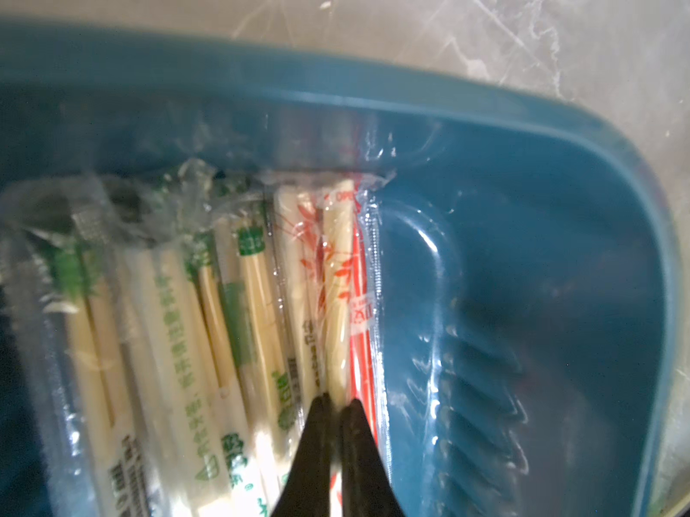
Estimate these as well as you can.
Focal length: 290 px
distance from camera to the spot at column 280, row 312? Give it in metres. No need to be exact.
It's roughly 0.09 m from the lens.
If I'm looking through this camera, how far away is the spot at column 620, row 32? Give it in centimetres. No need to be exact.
Approximately 14 cm.
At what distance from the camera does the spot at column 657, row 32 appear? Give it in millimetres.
It's roughly 143 mm from the lens.
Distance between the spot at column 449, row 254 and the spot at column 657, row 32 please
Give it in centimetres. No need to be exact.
~15 cm
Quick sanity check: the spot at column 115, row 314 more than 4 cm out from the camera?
Yep
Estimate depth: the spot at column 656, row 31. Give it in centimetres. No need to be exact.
14 cm.
